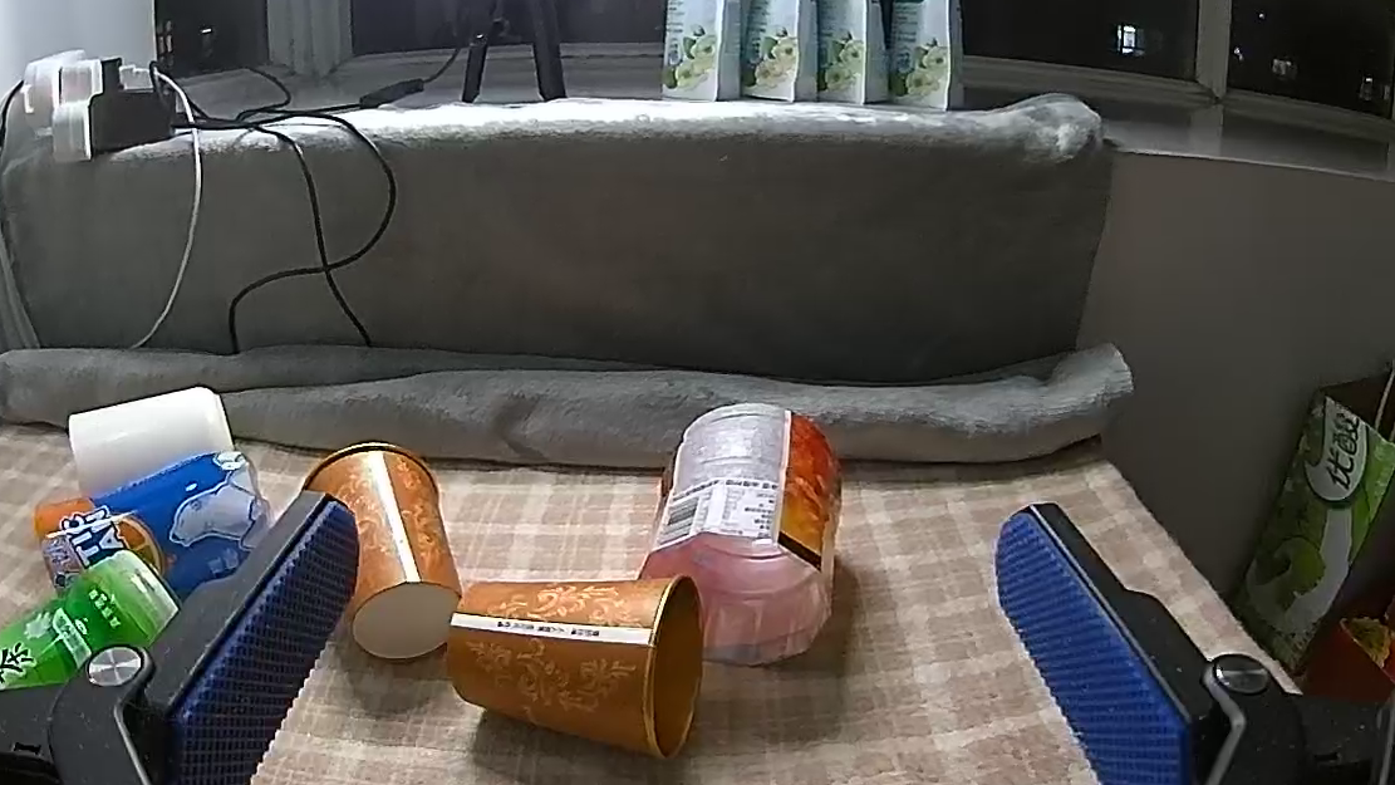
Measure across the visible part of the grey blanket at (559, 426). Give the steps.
Real size ≈ 6.3 cm
Opposite edges: (559, 359), (560, 463)
Size in the image = √((560 − 559)² + (463 − 359)²) = 104 px
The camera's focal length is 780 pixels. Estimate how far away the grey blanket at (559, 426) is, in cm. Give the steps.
Distance = focal length × real size ÷ size in the image = 780 × 6.3 ÷ 104 = 47.2 cm
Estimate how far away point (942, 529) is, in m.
0.383
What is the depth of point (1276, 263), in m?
0.465
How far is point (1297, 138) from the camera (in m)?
1.149
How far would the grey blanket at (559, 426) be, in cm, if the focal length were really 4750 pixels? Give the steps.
Distance = focal length × real size ÷ size in the image = 4750 × 6.3 ÷ 104 = 287.7 cm
